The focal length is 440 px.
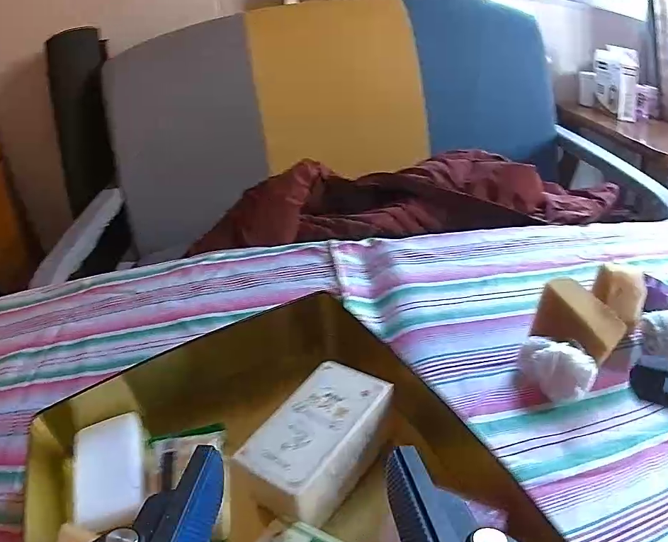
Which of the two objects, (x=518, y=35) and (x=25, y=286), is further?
(x=25, y=286)

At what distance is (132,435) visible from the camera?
292mm

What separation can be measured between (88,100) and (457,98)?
0.932m

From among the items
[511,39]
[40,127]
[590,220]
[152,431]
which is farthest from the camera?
[40,127]

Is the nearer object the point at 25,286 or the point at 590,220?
the point at 590,220

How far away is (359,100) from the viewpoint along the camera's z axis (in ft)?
3.139

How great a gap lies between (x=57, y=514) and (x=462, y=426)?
29.0 cm

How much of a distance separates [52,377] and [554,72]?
156.9 centimetres

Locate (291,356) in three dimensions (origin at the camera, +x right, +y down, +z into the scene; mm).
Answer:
(-36, 73, 368)

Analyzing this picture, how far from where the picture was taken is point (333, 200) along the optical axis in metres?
0.678

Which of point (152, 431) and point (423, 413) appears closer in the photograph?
point (423, 413)

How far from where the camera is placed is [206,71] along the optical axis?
3.025 ft

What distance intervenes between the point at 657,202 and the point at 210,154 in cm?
97.6

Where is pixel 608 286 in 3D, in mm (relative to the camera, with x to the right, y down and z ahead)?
(246, 4, 335)

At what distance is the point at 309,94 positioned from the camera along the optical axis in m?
0.946

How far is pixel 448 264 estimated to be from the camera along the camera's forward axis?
48.2 cm

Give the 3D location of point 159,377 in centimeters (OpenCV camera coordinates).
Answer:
(-14.0, 8.3, 32.3)

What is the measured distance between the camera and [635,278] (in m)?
0.336

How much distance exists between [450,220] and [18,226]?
129.9cm

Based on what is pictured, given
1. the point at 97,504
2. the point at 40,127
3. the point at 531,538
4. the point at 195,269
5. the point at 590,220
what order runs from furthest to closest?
the point at 40,127
the point at 590,220
the point at 195,269
the point at 97,504
the point at 531,538

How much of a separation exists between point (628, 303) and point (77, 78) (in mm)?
1245

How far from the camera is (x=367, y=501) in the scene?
0.248 meters

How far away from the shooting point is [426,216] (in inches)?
24.67
